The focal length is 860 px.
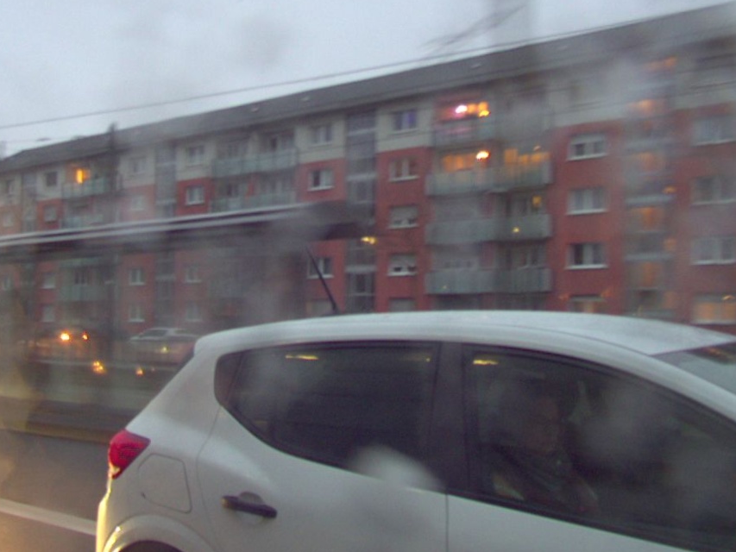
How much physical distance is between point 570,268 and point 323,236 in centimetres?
3468

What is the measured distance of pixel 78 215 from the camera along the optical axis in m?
66.1

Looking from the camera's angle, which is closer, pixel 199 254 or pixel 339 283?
pixel 199 254

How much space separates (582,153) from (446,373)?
44127 millimetres

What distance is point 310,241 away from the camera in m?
10.9

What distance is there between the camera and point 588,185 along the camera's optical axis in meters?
44.1

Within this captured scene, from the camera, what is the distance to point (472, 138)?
4718cm

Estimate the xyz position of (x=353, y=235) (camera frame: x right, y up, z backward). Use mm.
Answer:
(-210, 500, -11192)

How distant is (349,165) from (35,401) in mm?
41099

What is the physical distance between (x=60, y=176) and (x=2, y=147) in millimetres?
35617

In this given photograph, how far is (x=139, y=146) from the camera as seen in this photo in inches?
2392

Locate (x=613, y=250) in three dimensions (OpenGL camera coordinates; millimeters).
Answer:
(11501, 1140, -43264)

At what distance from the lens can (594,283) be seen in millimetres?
43721

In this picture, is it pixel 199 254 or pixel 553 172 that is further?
pixel 553 172

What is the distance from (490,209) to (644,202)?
7.59 meters

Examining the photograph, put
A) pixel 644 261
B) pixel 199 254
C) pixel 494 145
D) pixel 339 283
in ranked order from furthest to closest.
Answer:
pixel 339 283, pixel 494 145, pixel 644 261, pixel 199 254

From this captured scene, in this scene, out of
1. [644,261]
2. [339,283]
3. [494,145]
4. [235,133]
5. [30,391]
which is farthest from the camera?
[235,133]

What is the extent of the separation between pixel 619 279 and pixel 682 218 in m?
3.83

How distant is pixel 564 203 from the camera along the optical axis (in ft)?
147

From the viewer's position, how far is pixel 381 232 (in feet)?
36.0

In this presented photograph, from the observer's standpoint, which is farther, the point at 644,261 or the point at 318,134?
the point at 318,134

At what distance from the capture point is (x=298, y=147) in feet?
176

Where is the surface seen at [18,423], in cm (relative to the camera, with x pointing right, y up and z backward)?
(-462, -191, -1085)
